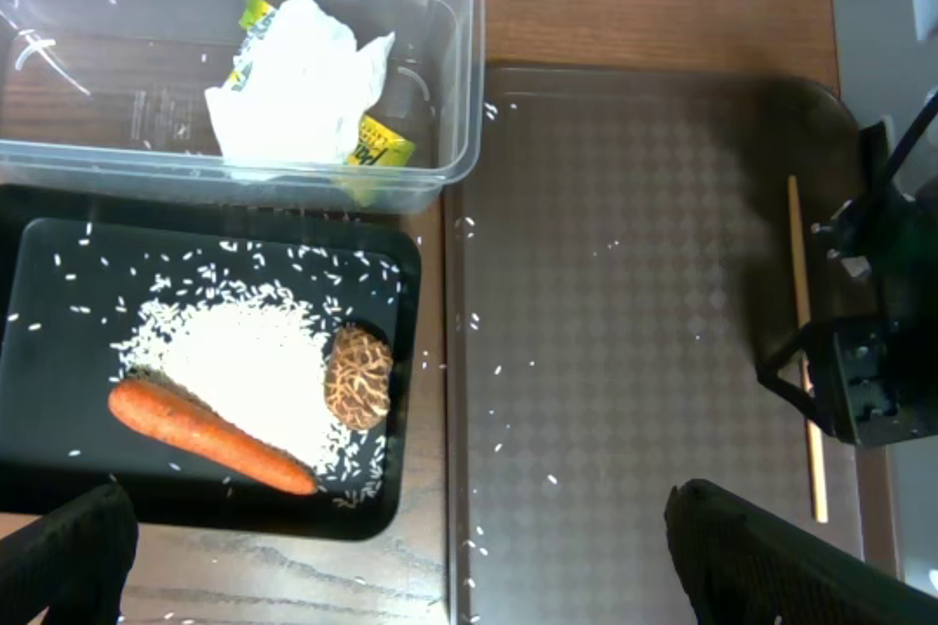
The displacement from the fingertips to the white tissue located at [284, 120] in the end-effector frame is 3 inches left, 1 inch up and 11 inches forward.
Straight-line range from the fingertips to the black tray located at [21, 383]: 14 inches.
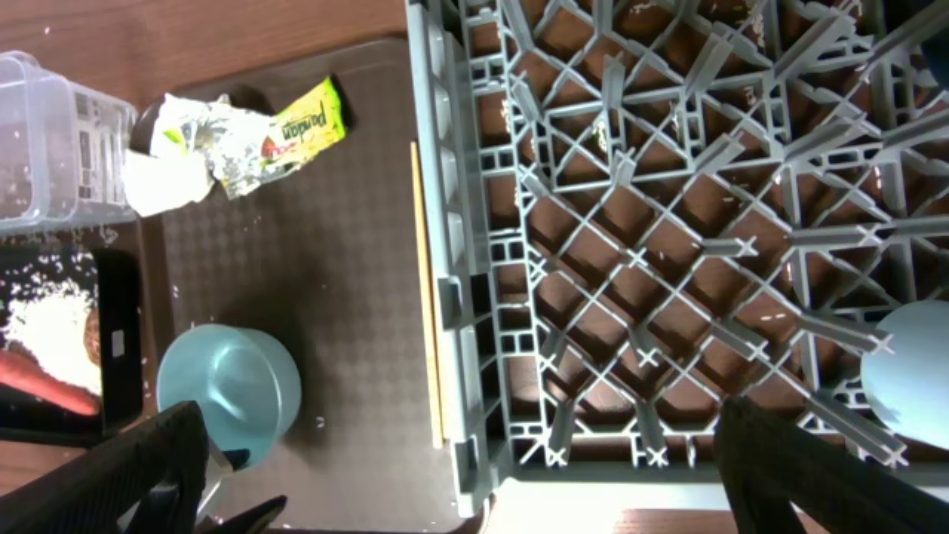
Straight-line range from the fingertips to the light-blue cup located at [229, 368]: 15 inches.
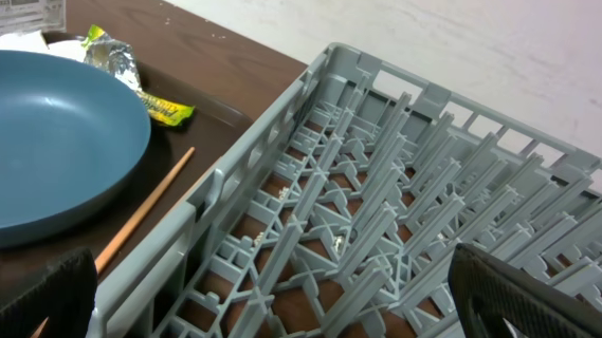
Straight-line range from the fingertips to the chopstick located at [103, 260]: 7 inches.
